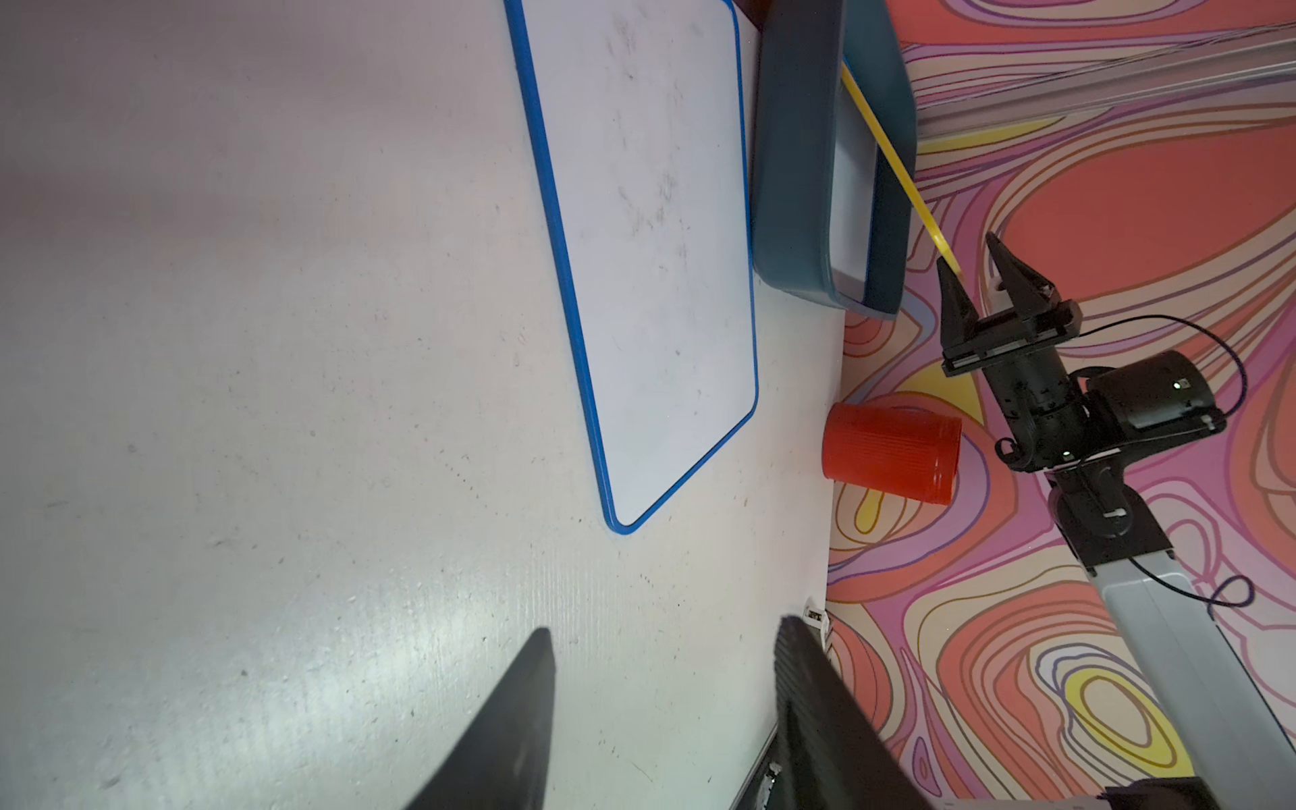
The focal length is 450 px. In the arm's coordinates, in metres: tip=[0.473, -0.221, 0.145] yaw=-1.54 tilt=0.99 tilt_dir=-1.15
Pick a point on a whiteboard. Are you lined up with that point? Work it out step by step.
Whiteboard: pixel (628, 69)
Where the gripper would land if it went straight down: (374, 514)
Error right in the image: about 0.145 m
Error up in the image: about 0.197 m
Image right, in the arm's axes = (cos(yaw), sin(yaw)) = (cos(-1.54), sin(-1.54)) = (0.031, -1.000)
Image up, in the arm's axes = (-sin(yaw), cos(yaw)) = (1.000, 0.031)
Move = error right * image right + error up * image up = 0.145 * (0.031, -1.000) + 0.197 * (1.000, 0.031) = (0.201, -0.139) m
Target = tip + move = (0.473, -0.221) + (0.201, -0.139) = (0.674, -0.360) m
Length of the move = sqrt(0.201^2 + (-0.139)^2) = 0.244 m
Lined up (within 0.02 m)? 0.244 >= 0.02, so no
